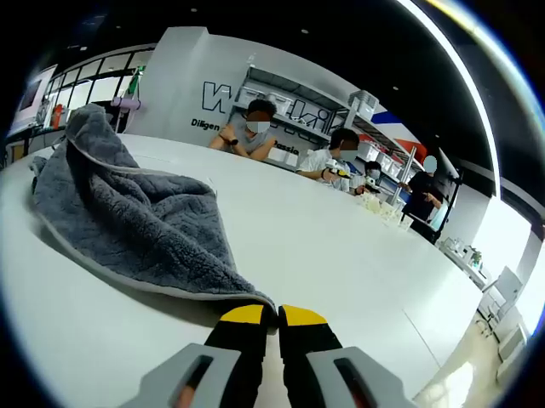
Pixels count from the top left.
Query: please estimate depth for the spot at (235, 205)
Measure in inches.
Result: 13.1 inches.
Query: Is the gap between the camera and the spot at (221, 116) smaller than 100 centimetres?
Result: Nope.
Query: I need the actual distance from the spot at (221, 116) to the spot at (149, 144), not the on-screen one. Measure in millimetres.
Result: 2640 millimetres.
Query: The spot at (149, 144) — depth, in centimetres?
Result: 62.8 centimetres.
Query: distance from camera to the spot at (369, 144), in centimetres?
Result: 321.2 centimetres.
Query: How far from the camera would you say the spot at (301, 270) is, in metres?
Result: 0.214 metres.
